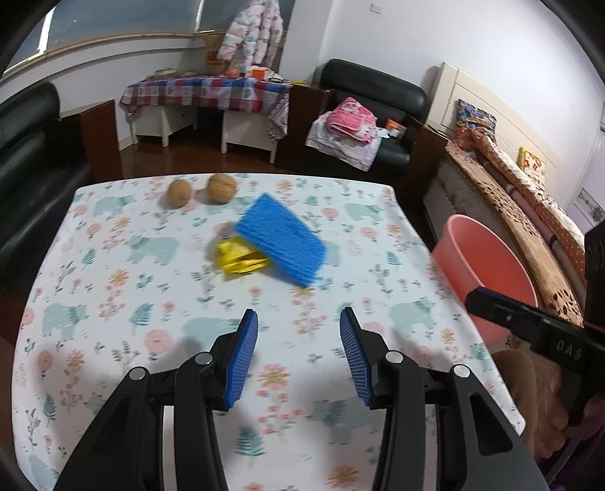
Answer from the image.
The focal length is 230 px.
Can you estimate how wide the crumpled yellow wrapper actually is? A rough figure will do. Don't use digits.
three centimetres
Tell me the distance from the viewpoint to the crumpled yellow wrapper. A rough figure will do. Don't use digits.
twenty centimetres
From where this photo was taken, how far away is the checked cover? A rough figure will do. Don't use digits.
one hundred eight centimetres
The floral tablecloth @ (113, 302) is how far from the camera? A rough figure will do. Don't use digits.
sixteen centimetres
